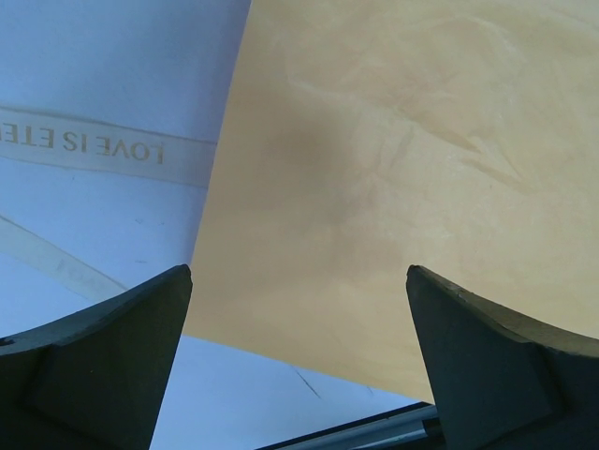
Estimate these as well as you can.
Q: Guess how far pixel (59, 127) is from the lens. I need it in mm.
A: 183 millimetres.
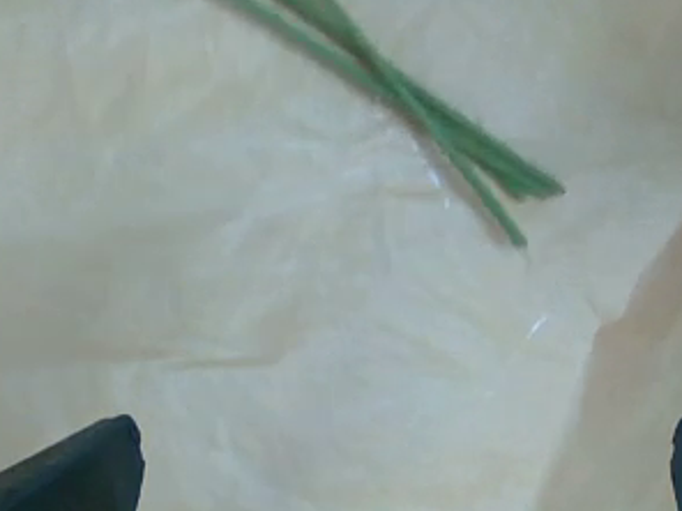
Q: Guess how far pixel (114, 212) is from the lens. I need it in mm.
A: 389 millimetres.
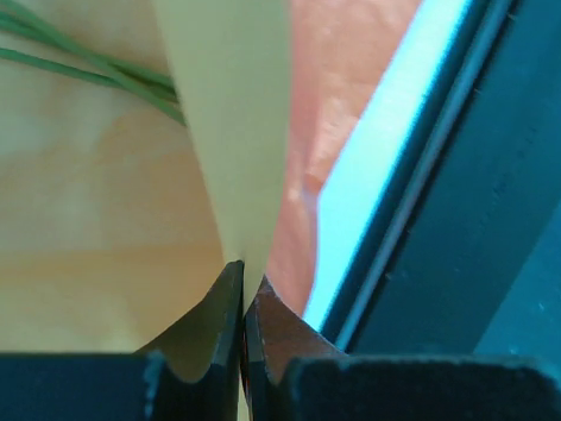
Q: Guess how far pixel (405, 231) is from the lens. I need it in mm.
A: 338 millimetres.
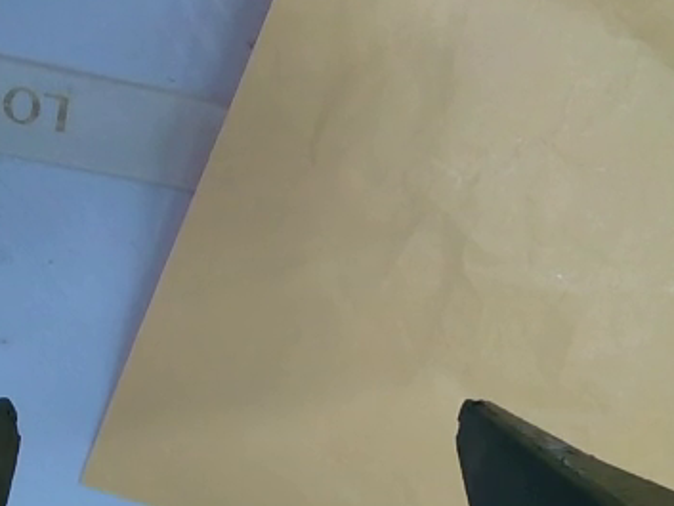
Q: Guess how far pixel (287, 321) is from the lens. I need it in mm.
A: 219 millimetres.
